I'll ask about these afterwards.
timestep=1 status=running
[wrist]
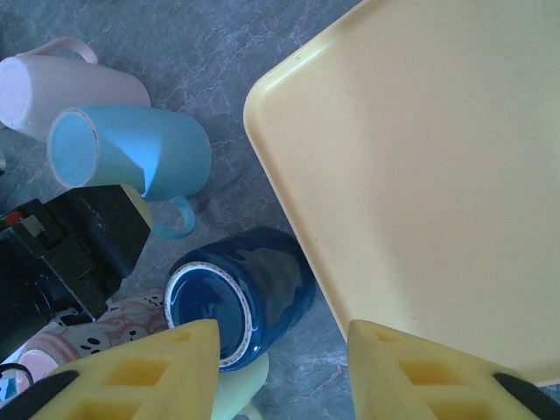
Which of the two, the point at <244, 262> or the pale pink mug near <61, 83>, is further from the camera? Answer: The pale pink mug near <61, 83> is the more distant one.
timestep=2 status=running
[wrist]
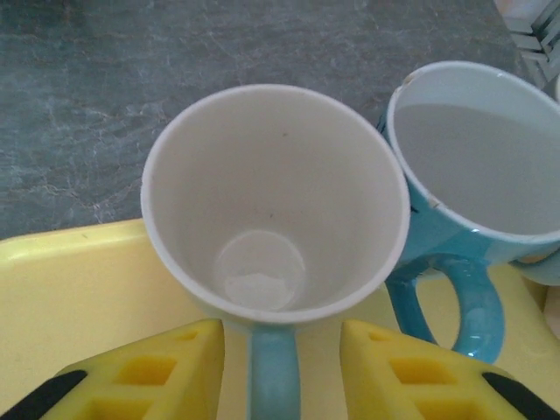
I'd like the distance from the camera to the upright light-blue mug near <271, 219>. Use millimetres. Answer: The upright light-blue mug near <271, 219> sits about 172 mm away.
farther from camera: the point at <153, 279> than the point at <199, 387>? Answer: Yes.
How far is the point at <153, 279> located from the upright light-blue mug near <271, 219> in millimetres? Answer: roughly 76 mm
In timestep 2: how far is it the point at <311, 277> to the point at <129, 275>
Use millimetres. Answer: About 102 mm.
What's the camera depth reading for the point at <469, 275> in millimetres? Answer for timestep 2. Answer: The camera is 119 mm from the point at <469, 275>.
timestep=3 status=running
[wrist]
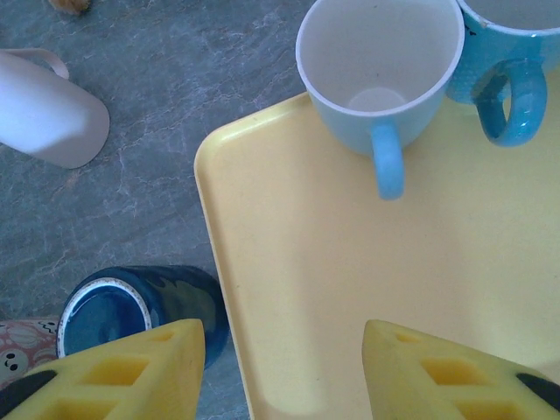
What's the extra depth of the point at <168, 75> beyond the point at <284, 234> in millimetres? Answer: Around 66 mm, I think.
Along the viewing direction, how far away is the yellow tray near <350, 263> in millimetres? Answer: Roughly 255 mm.
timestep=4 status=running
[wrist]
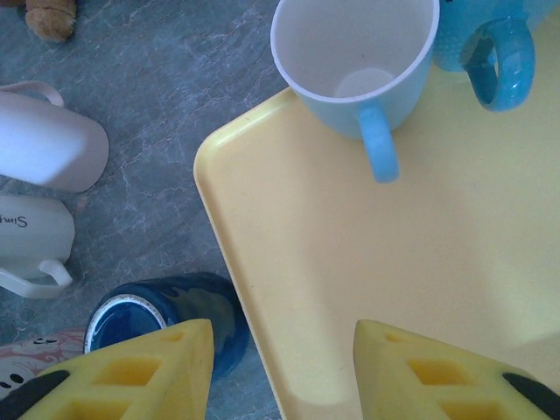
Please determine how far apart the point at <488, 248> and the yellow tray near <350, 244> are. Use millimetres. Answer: I'd say 92 mm.
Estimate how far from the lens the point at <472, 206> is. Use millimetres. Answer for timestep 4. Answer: About 232 mm.
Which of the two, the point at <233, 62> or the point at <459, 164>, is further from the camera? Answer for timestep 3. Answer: The farther one is the point at <233, 62>.
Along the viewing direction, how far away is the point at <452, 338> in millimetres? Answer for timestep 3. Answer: That's 228 mm.
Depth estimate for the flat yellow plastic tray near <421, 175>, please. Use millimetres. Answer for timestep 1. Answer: 235 mm from the camera.
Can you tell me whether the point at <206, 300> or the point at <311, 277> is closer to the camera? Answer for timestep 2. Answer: the point at <206, 300>
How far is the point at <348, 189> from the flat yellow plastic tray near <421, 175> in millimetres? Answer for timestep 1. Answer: 52 mm
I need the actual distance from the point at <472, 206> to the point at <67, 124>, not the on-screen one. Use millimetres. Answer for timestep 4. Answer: approx 348 mm
